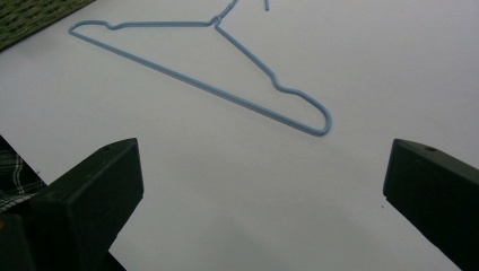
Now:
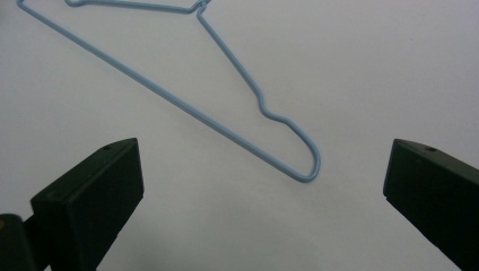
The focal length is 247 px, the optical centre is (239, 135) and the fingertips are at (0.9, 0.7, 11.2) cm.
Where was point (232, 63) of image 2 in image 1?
[247, 56]
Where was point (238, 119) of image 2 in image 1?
[256, 94]
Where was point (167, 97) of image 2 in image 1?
[194, 83]
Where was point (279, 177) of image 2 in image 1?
[296, 134]
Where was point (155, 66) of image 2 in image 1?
[182, 63]
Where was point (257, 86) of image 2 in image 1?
[269, 69]
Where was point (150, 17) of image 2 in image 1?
[176, 31]
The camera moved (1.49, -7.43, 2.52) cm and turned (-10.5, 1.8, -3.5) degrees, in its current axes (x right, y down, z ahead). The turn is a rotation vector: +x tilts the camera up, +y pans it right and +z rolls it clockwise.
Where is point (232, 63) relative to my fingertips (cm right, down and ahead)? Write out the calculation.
In image 1: (247, 56)
Lens distortion: small
Without the rotation = (247, 56) rotated by (10.5, -1.8, 3.5) degrees = (246, 3)
Disparity in y = 3 - 63 = -60 px
Pixels from centre = 3 - 135 = -132 px
Depth = (focal length · move down - pixels from centre · move ahead) / disparity = (247 · (-7.43) - (-132) · 2.52) / (-60) = (-1835.21 - (-332.64)) / (-60) = -1502.57 / (-60) = 25.0 cm
Right of the camera = (x - centre x) · depth / focal length = (232 - 239) · 25.0 / 247 = -0.7 cm
Down from the camera = (y - centre y) · depth / focal length = (63 - 135) · 25.0 / 247 = -7.3 cm
From the fingertips = (right, down, depth) - fingertips = (-0.7, -7.3, 25.0) - (0.9, 0.7, 11.2) = (-1.6, -8.0, 13.8) cm
If I closed now, would that point be between the fingertips? no
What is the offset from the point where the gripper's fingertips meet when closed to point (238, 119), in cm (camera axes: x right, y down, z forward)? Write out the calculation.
In image 1: (256, 94)
Lens distortion: small
Without the rotation = (256, 94) rotated by (10.5, -1.8, 3.5) degrees = (253, 47)
Disparity in y = 47 - 119 = -72 px
Pixels from centre = 47 - 135 = -88 px
Depth = (focal length · move down - pixels from centre · move ahead) / disparity = (247 · (-7.43) - (-88) · 2.52) / (-72) = (-1835.21 - (-221.76)) / (-72) = -1613.45 / (-72) = 22.4 cm
Right of the camera = (x - centre x) · depth / focal length = (238 - 239) · 22.4 / 247 = -0.1 cm
Down from the camera = (y - centre y) · depth / focal length = (119 - 135) · 22.4 / 247 = -1.5 cm
From the fingertips = (right, down, depth) - fingertips = (-0.1, -1.5, 22.4) - (0.9, 0.7, 11.2) = (-1.0, -2.2, 11.2) cm
If I closed now, would that point be between the fingertips? no
